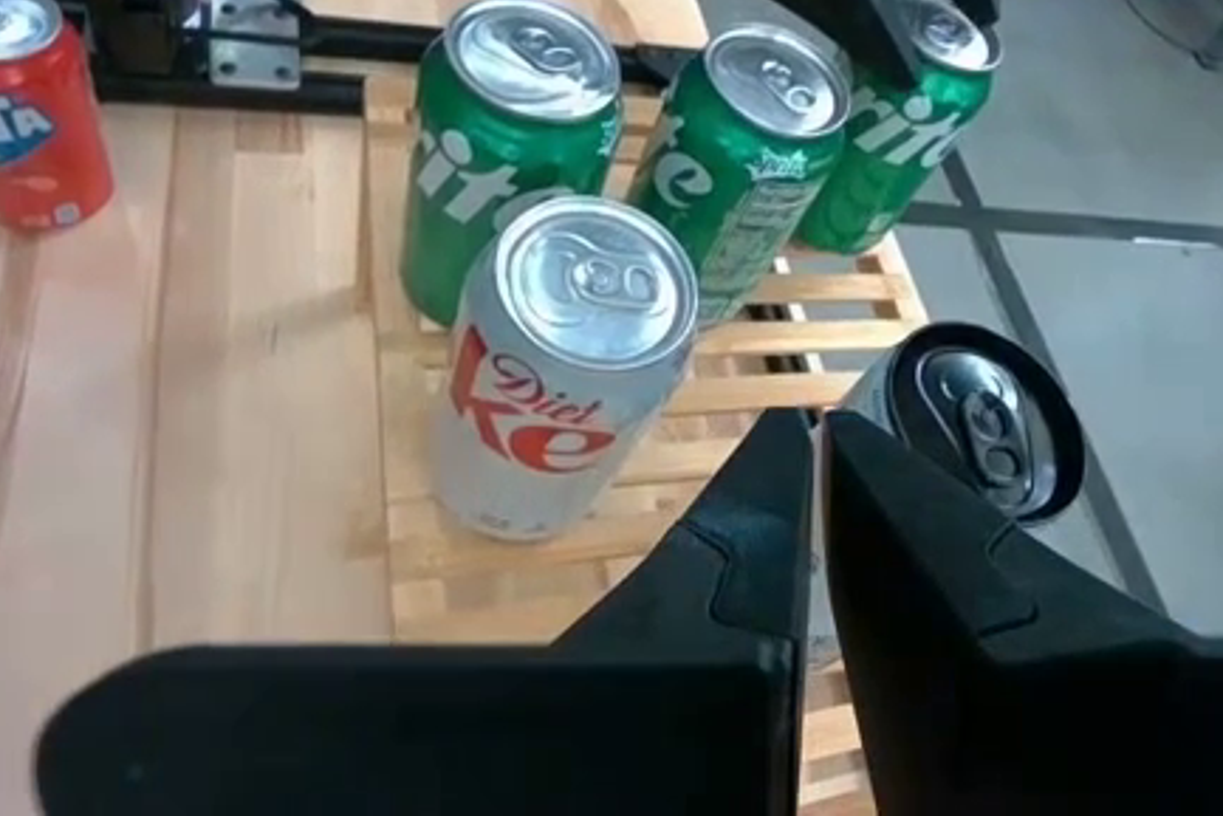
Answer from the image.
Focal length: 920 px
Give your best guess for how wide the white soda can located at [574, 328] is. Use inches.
2.3 inches
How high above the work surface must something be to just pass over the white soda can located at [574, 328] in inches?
11.4 inches
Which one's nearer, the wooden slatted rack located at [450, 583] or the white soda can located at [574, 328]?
the white soda can
